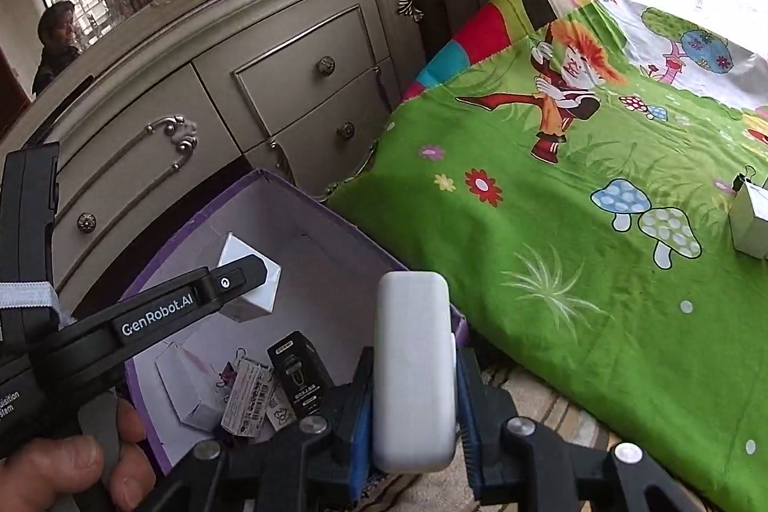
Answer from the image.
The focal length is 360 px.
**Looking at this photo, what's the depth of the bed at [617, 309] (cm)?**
20.5 cm

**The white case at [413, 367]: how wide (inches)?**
0.9 in

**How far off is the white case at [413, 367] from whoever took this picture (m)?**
0.095 m

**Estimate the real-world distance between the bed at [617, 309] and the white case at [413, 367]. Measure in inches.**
6.7 in

